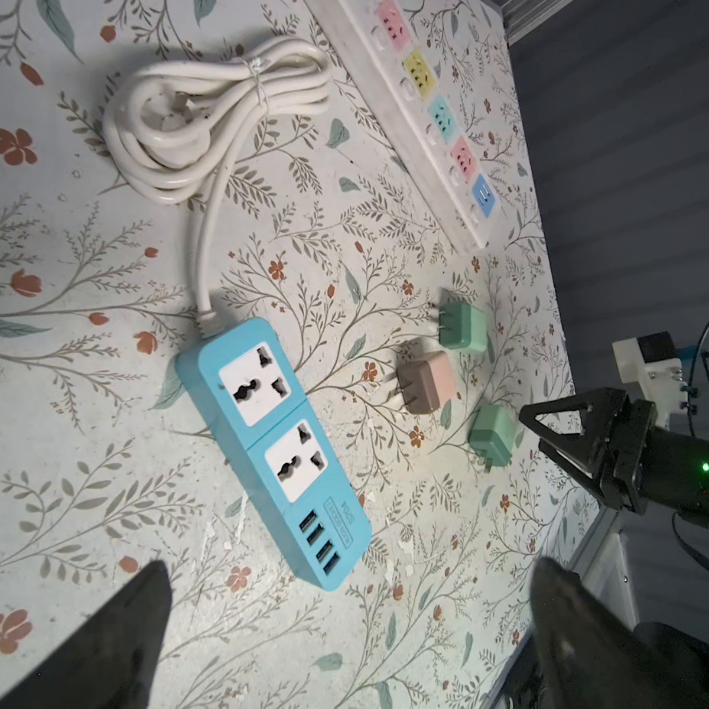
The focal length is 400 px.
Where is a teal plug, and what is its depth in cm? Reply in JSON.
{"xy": [461, 318], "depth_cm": 37.5}
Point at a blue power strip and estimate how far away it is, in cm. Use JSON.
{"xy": [237, 375], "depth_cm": 21.5}
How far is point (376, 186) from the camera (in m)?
0.352
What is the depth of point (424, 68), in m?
0.368
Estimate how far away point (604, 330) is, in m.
0.634
